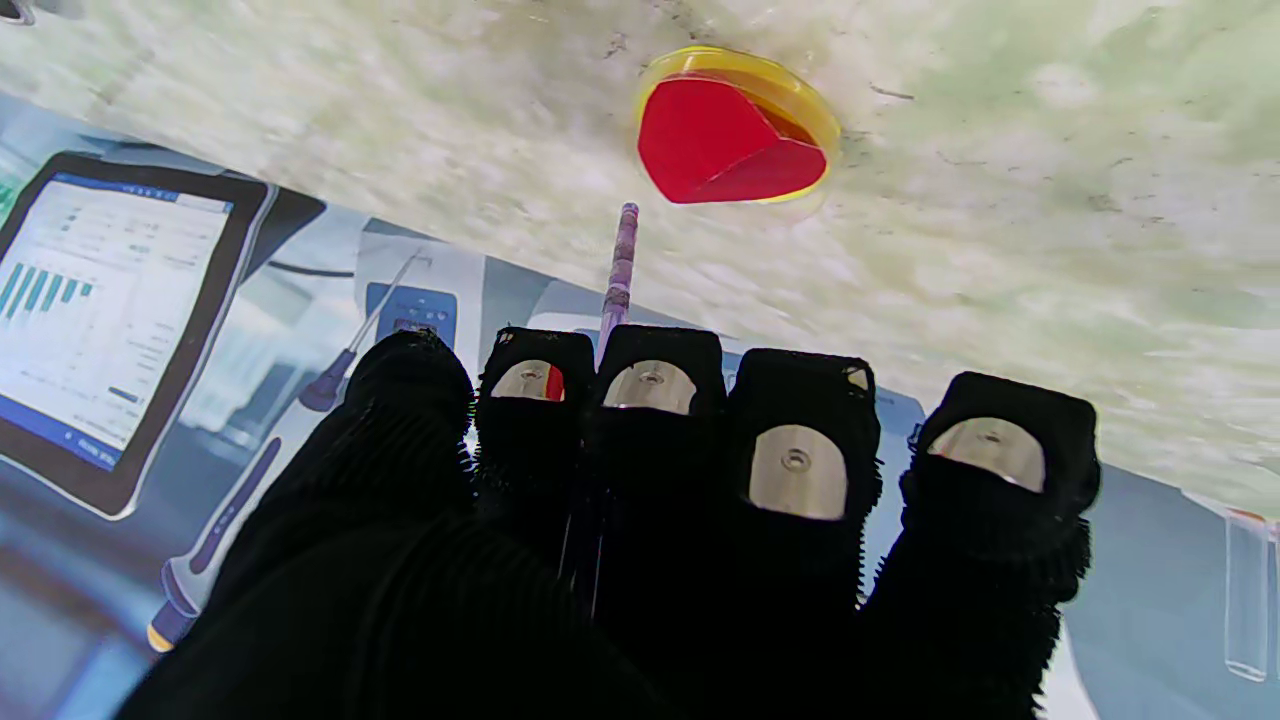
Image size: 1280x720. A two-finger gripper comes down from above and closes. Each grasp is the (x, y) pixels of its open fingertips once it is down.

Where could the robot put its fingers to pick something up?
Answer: [[698, 41], [752, 203]]

